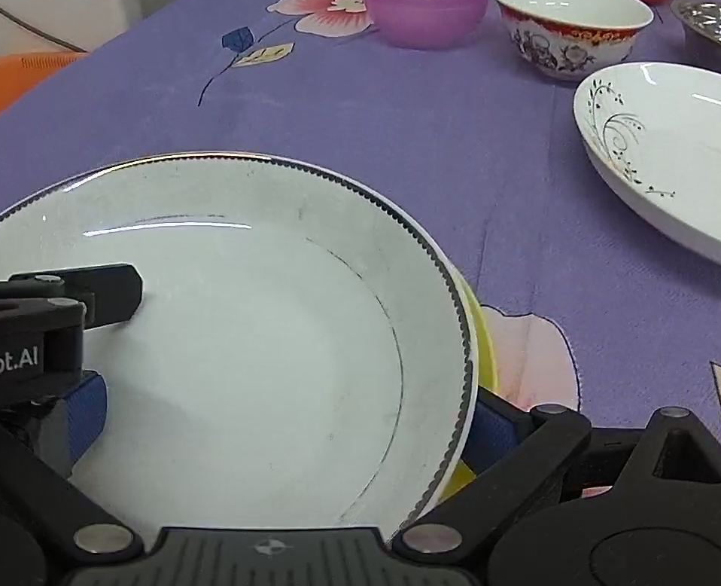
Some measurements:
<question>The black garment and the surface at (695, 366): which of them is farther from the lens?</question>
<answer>I don't see a black garment.</answer>
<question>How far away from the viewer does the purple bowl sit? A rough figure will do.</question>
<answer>340 millimeters, roughly.</answer>
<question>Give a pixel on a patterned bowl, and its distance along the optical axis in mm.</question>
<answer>(570, 28), 284 millimeters</answer>
